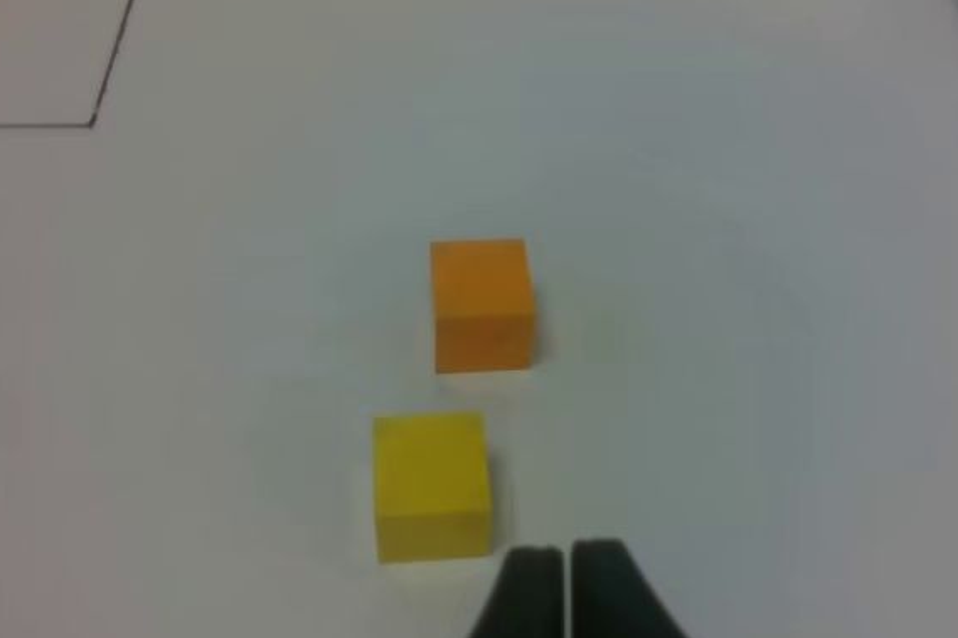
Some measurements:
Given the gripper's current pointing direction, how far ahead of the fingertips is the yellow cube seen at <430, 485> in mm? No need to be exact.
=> 211 millimetres
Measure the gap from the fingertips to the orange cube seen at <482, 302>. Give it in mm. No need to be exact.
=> 294 millimetres
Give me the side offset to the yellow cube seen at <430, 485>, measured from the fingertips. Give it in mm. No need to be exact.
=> left: 29 millimetres
